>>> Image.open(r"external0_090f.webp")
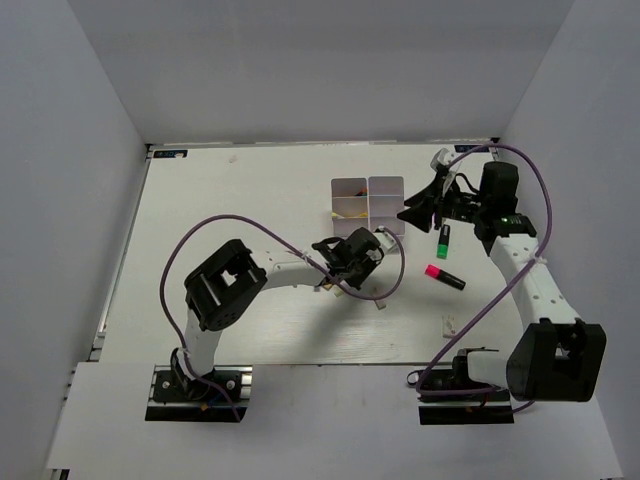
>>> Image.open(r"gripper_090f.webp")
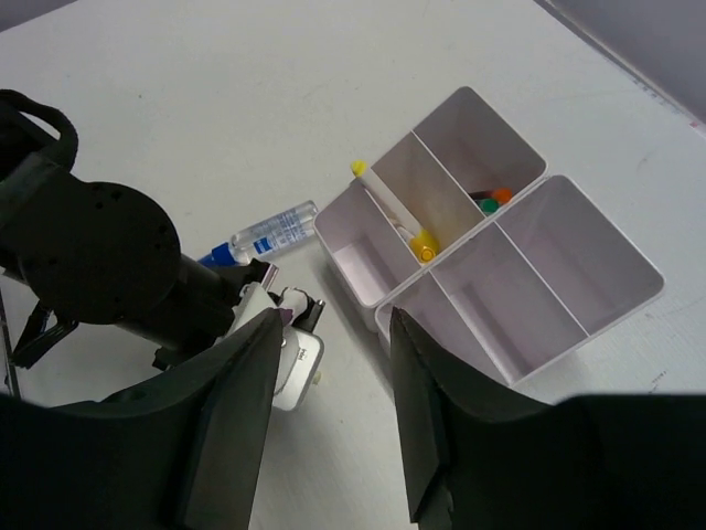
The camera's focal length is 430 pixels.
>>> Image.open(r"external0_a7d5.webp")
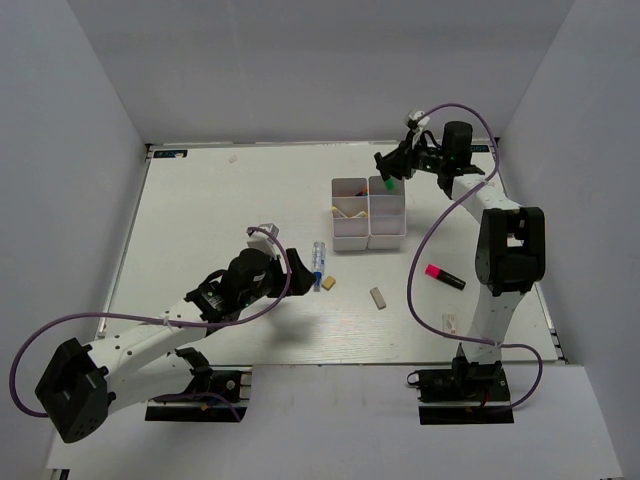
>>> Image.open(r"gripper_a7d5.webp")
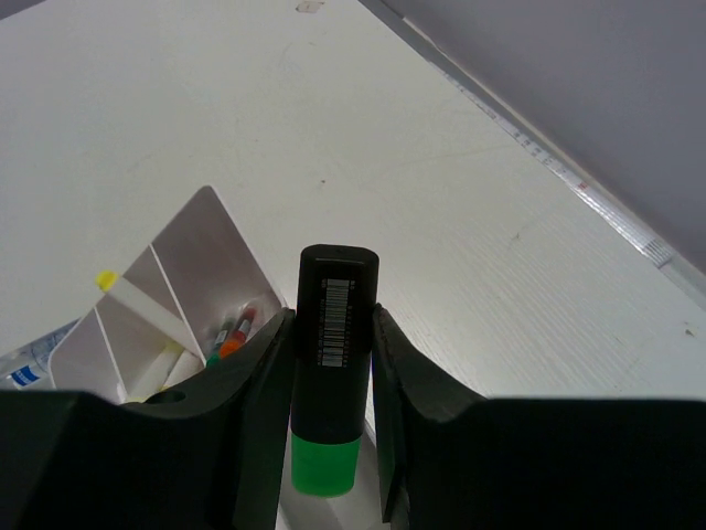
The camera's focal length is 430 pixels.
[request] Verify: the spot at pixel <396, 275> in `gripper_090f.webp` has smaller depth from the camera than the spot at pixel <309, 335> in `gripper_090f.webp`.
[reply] nope
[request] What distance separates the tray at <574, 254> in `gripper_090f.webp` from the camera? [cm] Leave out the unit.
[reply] 30.0
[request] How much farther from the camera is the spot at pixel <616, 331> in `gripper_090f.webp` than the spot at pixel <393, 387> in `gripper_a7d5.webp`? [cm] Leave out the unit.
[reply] 28.0
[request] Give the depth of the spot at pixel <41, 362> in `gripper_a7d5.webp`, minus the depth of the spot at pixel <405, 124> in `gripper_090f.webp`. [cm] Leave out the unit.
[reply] -16.5
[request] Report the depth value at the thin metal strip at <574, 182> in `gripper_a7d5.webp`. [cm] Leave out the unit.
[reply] 37.0
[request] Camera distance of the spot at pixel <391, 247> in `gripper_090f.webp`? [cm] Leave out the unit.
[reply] 35.6
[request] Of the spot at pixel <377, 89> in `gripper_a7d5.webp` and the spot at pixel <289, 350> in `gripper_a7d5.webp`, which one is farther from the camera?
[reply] spot at pixel <377, 89> in `gripper_a7d5.webp`
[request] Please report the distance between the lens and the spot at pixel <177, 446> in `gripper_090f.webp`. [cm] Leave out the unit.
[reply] 6.5
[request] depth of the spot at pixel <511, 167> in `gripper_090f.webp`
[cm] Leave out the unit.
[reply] 31.0
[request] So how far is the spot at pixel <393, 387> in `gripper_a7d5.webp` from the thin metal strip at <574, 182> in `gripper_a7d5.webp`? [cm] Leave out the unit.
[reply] 35.4
